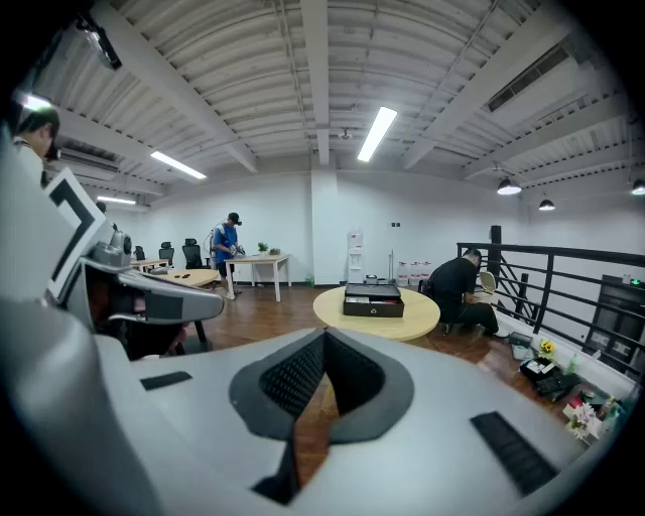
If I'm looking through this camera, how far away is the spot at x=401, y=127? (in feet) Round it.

7 ft.

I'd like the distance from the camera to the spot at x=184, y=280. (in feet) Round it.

3 ft.

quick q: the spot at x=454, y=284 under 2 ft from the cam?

No.

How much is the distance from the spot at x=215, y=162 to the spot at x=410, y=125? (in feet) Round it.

14 ft.

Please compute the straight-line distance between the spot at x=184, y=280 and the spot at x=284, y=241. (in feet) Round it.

8 ft.

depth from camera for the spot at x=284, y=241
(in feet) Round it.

11 ft.

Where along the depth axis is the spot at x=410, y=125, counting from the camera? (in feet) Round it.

6 ft.

